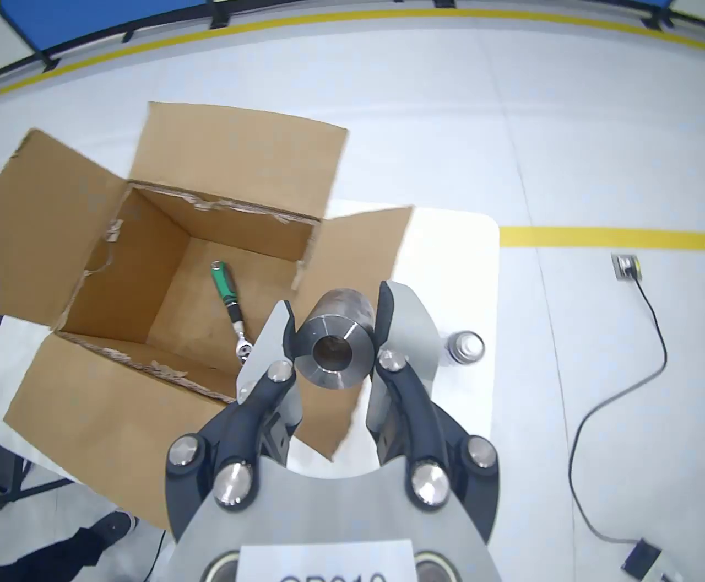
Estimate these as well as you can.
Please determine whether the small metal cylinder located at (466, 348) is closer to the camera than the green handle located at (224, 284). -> yes
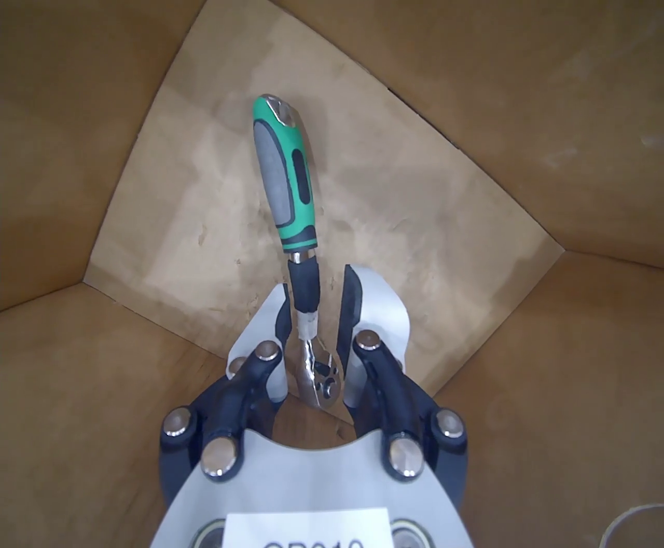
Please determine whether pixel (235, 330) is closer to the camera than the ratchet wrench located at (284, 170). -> no
